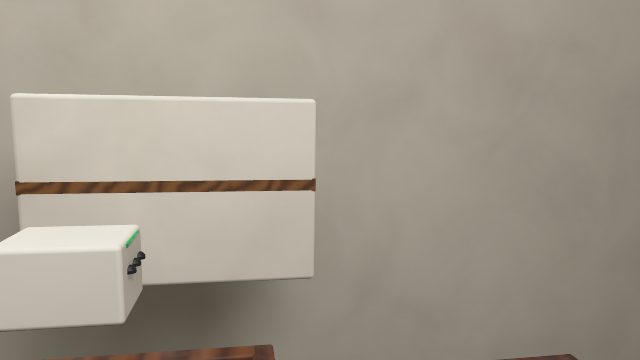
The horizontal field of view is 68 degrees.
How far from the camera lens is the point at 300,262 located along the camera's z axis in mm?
1050

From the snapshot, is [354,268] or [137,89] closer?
[137,89]

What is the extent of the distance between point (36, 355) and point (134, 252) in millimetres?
951

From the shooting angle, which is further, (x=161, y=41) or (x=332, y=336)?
(x=332, y=336)

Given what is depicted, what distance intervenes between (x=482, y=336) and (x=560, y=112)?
0.813 m

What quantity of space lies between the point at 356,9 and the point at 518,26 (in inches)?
21.11

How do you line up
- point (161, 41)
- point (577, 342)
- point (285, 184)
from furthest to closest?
point (577, 342) → point (161, 41) → point (285, 184)

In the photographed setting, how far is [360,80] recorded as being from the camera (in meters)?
1.459

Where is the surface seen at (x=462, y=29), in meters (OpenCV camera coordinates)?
(0.449, -0.474, 1.491)

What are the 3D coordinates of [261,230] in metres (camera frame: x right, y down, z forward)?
(-0.127, 0.109, 1.025)

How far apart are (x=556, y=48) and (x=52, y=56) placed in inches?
60.51

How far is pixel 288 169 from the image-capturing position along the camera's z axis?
3.335 ft

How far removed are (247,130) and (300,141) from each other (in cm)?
11.4

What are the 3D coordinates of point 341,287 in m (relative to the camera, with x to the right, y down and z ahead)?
(0.070, 0.351, 1.544)

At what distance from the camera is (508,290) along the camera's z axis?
1.650 m

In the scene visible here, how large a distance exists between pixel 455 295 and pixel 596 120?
2.515 ft

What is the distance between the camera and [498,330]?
65.57 inches

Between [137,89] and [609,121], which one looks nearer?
[137,89]

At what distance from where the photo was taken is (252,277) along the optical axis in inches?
40.81

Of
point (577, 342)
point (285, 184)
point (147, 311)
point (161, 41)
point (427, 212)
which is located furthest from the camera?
point (577, 342)

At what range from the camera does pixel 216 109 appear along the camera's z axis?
0.974 m

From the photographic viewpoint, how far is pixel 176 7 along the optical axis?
1.342m

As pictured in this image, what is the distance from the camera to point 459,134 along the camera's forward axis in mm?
1538
